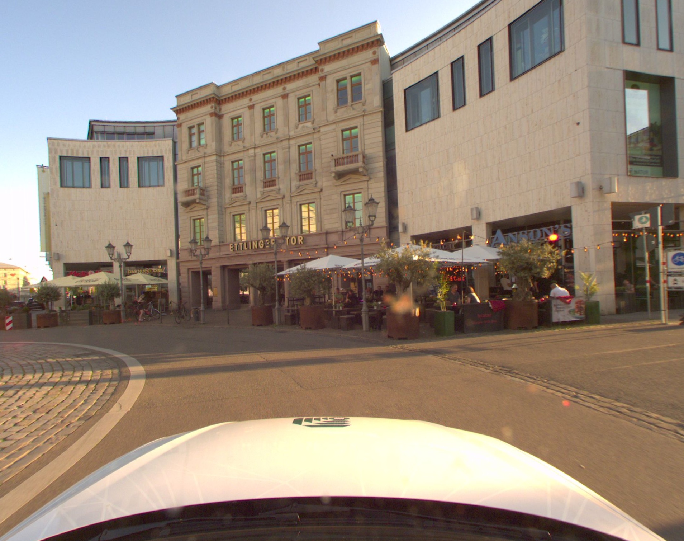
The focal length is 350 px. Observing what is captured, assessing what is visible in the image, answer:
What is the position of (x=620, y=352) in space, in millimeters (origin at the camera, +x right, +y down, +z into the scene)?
(5381, 1583, 7165)

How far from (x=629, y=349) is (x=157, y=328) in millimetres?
16956

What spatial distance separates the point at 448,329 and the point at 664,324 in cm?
614

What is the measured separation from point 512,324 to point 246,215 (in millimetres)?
19913

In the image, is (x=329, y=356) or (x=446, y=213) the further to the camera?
(x=446, y=213)

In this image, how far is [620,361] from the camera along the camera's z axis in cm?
641

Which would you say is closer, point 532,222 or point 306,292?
point 306,292

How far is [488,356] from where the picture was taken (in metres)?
7.14

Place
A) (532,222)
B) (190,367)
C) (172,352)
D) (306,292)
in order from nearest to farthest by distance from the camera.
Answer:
(190,367) < (172,352) < (306,292) < (532,222)

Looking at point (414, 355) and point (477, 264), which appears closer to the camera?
point (414, 355)

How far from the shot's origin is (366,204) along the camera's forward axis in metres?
11.6

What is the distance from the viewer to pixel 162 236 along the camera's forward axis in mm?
27598

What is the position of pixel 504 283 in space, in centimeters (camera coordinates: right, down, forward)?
(731, 61, 1652)

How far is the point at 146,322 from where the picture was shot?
59.5 ft

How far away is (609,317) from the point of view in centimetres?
1281

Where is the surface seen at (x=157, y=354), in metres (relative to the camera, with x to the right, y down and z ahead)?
(-4.61, 2.06, 8.24)

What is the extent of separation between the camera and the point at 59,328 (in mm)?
17103

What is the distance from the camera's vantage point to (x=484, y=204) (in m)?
17.5

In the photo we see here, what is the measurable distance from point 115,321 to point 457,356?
18.5 metres

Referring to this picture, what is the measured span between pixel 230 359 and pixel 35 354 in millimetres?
5695

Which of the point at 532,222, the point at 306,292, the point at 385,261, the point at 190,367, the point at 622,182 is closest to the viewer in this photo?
the point at 190,367

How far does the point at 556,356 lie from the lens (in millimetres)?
6949

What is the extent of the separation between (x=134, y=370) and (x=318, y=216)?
18.0 metres
